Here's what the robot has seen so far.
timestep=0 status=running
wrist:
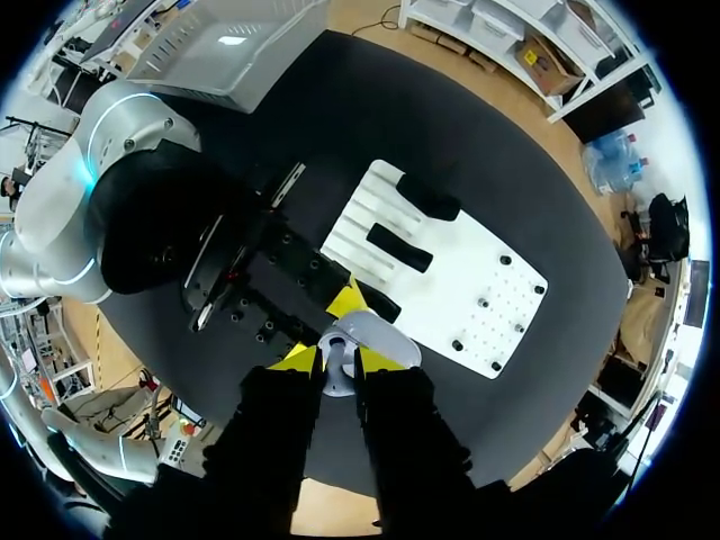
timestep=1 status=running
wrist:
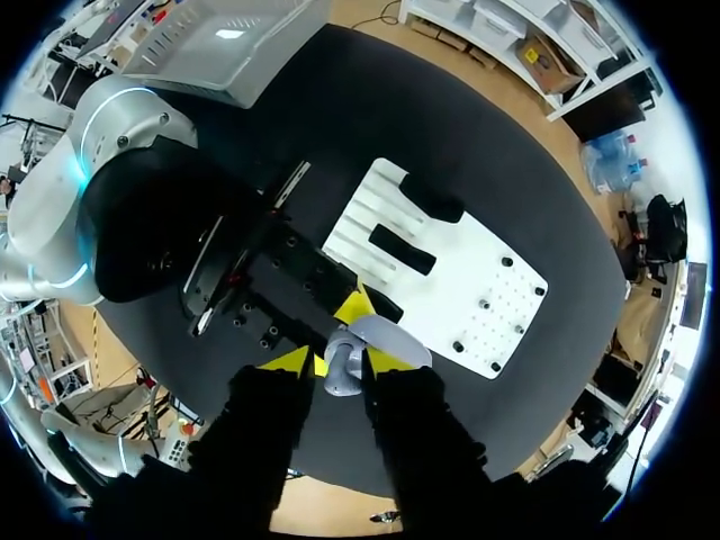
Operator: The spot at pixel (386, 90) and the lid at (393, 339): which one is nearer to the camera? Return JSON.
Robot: {"answer": "lid at (393, 339)"}
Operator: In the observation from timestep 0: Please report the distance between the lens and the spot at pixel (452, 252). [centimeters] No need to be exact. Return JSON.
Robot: {"answer_cm": 25}
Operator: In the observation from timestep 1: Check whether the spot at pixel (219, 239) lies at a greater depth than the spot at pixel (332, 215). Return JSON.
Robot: {"answer": false}
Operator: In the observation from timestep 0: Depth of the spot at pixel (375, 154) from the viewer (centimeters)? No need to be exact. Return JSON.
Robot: {"answer_cm": 26}
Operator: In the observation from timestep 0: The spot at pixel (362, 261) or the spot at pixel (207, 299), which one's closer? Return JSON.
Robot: {"answer": "spot at pixel (207, 299)"}
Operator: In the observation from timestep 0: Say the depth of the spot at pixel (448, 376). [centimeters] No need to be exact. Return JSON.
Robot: {"answer_cm": 27}
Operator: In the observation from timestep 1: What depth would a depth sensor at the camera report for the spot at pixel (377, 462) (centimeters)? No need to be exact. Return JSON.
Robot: {"answer_cm": 29}
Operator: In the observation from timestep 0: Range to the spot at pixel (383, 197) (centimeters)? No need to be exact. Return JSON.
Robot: {"answer_cm": 25}
